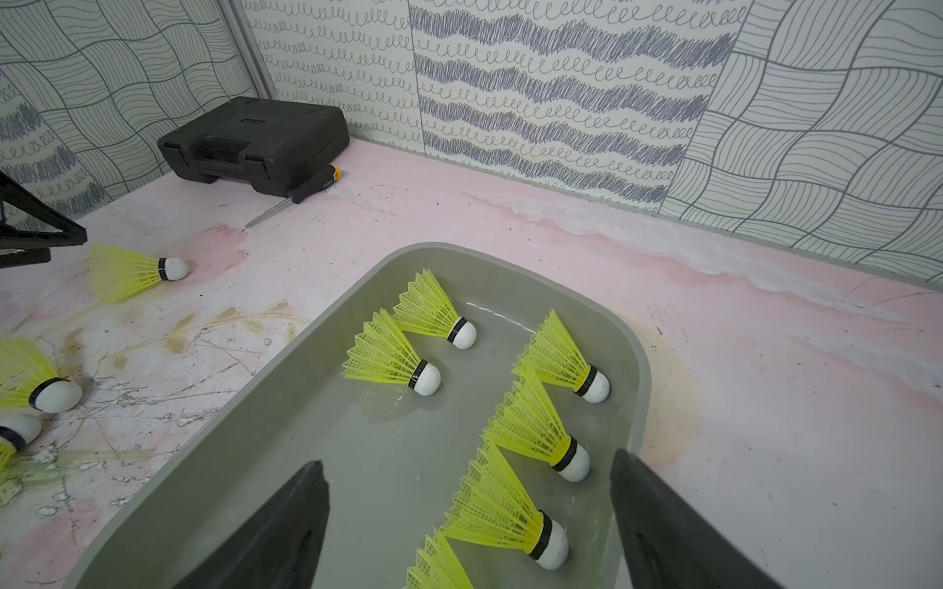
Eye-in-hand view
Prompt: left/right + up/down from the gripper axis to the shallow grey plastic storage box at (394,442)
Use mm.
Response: 62 millimeters to the left, 142 millimeters down

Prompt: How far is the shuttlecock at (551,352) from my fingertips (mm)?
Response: Approx. 190 millimeters

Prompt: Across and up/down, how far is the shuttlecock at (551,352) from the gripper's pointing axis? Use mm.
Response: 68 millimeters to the right, 78 millimeters down

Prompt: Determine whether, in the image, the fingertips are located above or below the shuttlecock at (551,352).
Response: Below

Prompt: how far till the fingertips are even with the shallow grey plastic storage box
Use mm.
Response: Approx. 129 millimeters

